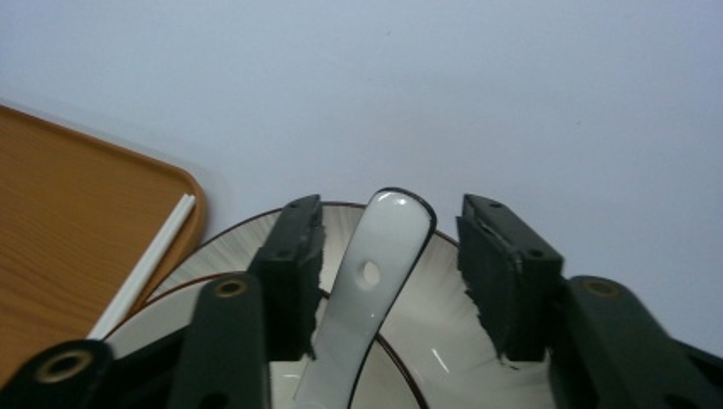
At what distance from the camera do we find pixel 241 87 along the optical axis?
0.249 metres

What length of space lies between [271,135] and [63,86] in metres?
0.206

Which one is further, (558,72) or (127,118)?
(127,118)

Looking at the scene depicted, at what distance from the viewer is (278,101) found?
0.773ft

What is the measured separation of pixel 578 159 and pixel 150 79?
0.944 feet

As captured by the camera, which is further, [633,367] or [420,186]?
[420,186]

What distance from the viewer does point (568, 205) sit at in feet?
0.550

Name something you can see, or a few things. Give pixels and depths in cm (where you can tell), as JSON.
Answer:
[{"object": "chopsticks", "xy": [145, 268], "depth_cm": 19.6}, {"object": "white ceramic spoon", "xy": [375, 282]}]

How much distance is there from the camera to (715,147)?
164 millimetres

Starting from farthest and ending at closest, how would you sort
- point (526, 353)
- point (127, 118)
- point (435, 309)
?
1. point (127, 118)
2. point (435, 309)
3. point (526, 353)

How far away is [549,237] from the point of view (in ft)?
0.538

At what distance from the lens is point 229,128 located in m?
0.236

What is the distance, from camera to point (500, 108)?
0.646ft

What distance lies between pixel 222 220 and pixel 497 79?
0.172 m

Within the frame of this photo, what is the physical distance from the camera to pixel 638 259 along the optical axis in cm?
15.3

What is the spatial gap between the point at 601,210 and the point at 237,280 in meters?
0.160

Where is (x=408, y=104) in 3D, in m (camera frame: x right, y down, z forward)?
(0.027, -0.057, 0.211)

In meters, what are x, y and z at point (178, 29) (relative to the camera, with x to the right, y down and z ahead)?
(-0.146, -0.139, 0.294)
